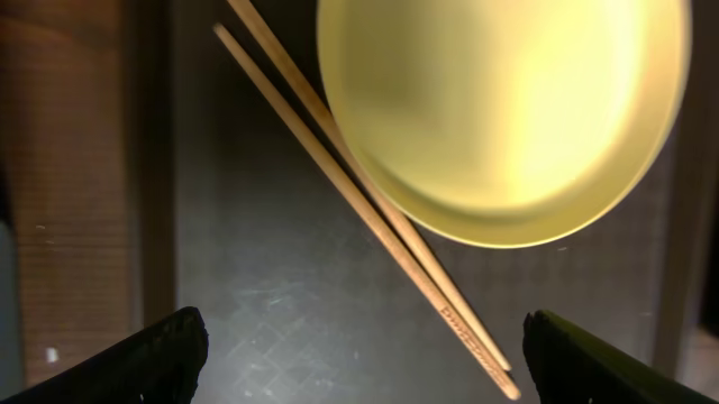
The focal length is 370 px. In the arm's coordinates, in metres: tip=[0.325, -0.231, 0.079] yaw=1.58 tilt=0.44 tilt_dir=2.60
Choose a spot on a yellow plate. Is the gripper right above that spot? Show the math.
Yellow plate: at (506, 99)
Spot straight below the gripper: (317, 256)
Offset right in the picture ≈ 0.098 m
Offset up in the picture ≈ 0.080 m
Picture right, in the arm's axes = (cos(yaw), sin(yaw)) = (cos(1.58), sin(1.58)) = (-0.009, 1.000)
Picture up, in the arm's axes = (-sin(yaw), cos(yaw)) = (-1.000, -0.009)
Move = offset right × picture right + offset up × picture up = 0.098 × (-0.009, 1.000) + 0.080 × (-1.000, -0.009) = (-0.081, 0.097) m
Goal = tip + move = (0.325, -0.231) + (-0.081, 0.097) = (0.244, -0.134) m
Length of the move = √((-0.081)² + 0.097²) = 0.126 m
Lined up (within 0.02 m)? 0.126 ≥ 0.02, so no
